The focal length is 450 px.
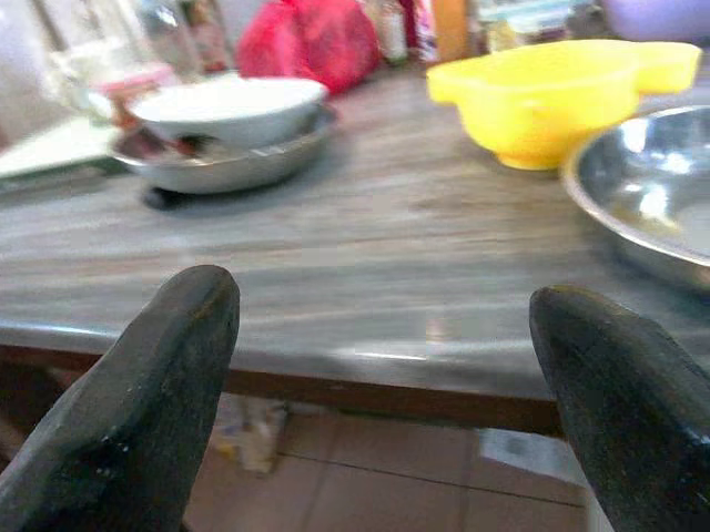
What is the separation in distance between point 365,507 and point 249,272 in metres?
0.757

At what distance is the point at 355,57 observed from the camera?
507mm

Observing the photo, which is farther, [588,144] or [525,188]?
[525,188]

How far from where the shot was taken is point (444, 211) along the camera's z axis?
259mm

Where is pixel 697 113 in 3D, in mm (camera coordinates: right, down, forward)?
(175, -78, 227)

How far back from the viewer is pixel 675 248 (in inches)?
5.69

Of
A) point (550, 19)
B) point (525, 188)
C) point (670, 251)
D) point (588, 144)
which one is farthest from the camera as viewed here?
point (550, 19)

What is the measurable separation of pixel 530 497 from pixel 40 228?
34.01 inches

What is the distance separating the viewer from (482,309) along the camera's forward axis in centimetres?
18.7

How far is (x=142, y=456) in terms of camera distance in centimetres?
5.8

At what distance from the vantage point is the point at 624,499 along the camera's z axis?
68mm

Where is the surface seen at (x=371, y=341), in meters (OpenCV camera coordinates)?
(0.005, 0.033, 0.185)

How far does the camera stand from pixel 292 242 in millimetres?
264

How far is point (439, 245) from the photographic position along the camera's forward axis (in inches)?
9.10

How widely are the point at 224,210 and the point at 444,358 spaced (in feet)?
0.692

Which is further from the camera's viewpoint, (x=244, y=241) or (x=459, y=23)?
(x=459, y=23)

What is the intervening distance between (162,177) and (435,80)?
0.196 metres

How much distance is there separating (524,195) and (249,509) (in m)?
0.874

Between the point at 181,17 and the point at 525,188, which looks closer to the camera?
the point at 525,188

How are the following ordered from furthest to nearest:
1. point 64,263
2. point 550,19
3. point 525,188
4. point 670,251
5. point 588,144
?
point 550,19
point 64,263
point 525,188
point 588,144
point 670,251

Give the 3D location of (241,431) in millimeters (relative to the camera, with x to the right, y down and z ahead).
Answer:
(-235, 336, 884)

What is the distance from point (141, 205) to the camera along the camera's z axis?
1.180 feet

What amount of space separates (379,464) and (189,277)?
0.912 meters
